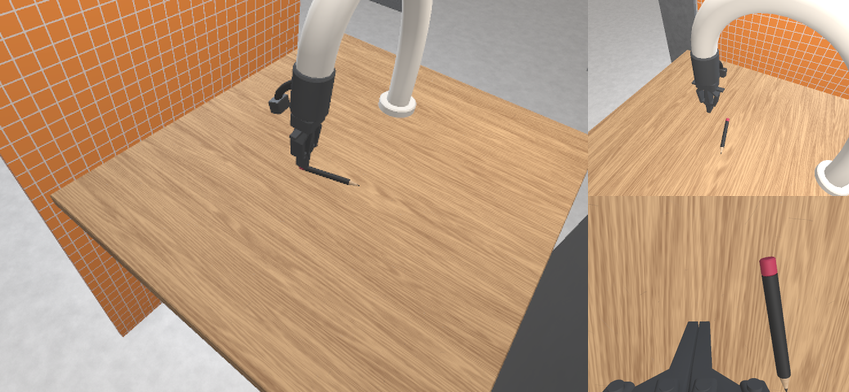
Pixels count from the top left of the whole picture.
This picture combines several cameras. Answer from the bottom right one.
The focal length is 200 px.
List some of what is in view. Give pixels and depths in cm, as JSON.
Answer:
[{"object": "marker", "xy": [775, 318], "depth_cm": 16.4}]

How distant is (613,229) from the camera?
15.0 cm

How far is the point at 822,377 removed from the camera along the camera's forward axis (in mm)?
199

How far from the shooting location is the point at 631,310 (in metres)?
0.17

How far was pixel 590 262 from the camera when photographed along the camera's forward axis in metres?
0.16

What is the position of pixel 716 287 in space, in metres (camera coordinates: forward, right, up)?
(0.167, -0.002, 0.006)

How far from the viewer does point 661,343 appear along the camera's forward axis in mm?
181

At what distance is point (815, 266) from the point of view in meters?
0.17

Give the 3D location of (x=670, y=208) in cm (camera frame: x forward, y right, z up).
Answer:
(14.7, -3.5, 6.3)

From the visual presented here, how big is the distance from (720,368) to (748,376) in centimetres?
2.8

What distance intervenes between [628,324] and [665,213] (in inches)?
3.85

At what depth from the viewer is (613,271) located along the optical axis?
0.525 ft

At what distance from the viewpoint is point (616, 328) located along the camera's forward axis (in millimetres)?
175
